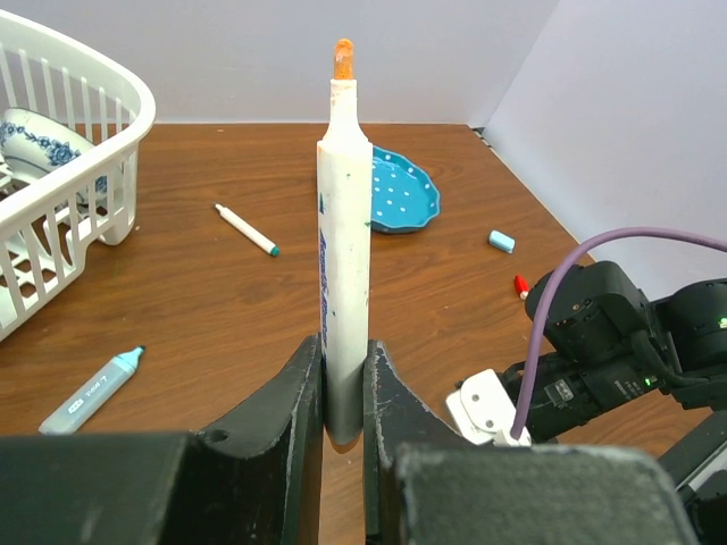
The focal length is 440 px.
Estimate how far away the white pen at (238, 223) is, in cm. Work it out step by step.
Real span ≈ 10.8 cm
Edges: (214, 204), (278, 254)
Apparent span = √((278 - 214)² + (254 - 204)²) = 81 px
Depth = focal length × real span / apparent span = 440 × 10.8 / 81 = 58.7 cm
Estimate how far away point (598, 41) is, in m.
0.79
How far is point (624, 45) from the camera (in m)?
0.75
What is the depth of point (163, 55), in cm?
58.1
